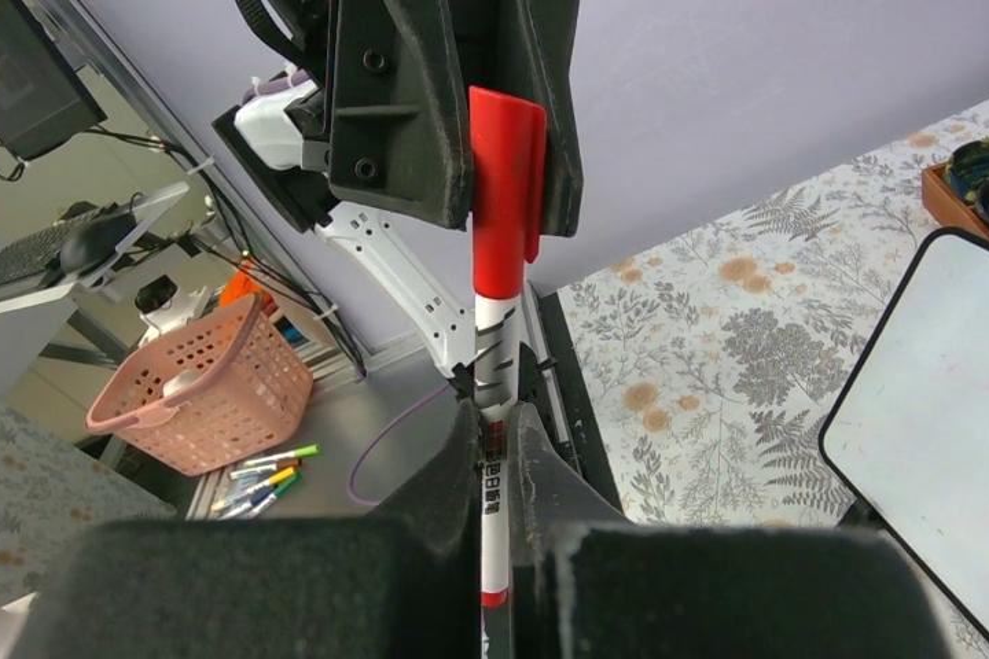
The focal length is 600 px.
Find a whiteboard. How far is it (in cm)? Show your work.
Pixel: (951, 435)
Edges: (951, 232), (951, 593)
Apparent span = 593 - 232 = 361 px
Real span ≈ 24.1 cm
Depth = focal length × real span / apparent span = 600 × 24.1 / 361 = 40.1 cm
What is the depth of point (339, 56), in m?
0.165
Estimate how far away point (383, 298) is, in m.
0.907
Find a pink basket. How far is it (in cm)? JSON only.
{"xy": [202, 426], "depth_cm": 84.2}
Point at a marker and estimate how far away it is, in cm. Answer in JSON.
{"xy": [304, 452], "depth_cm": 84.3}
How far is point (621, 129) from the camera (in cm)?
79.1
